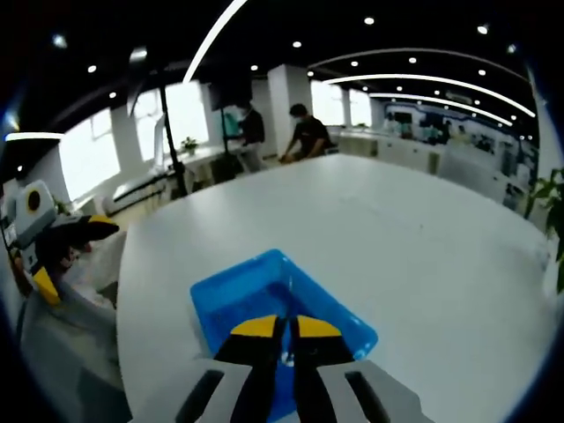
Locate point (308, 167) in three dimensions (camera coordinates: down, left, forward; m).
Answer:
(-0.259, -0.109, 0.819)

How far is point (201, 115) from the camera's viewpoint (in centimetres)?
331.4

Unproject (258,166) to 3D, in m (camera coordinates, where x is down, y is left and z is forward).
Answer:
(-0.717, 0.326, 2.224)

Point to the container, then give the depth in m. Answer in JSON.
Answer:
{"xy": [256, 295], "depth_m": 0.238}

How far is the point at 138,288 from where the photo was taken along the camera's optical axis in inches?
9.92

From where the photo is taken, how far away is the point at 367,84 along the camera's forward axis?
412.3cm

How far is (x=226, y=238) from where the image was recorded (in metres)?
0.38

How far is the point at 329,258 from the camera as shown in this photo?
0.977ft

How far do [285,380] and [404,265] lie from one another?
243mm

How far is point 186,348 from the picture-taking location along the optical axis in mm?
168

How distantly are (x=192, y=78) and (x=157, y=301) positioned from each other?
179.99 inches

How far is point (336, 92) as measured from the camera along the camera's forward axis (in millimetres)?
4516

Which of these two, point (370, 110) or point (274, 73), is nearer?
point (274, 73)

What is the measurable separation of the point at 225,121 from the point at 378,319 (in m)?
2.00

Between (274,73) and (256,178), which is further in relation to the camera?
(274,73)

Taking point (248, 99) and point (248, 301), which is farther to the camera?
point (248, 99)

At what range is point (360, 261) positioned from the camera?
282mm

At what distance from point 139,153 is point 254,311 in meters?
4.29
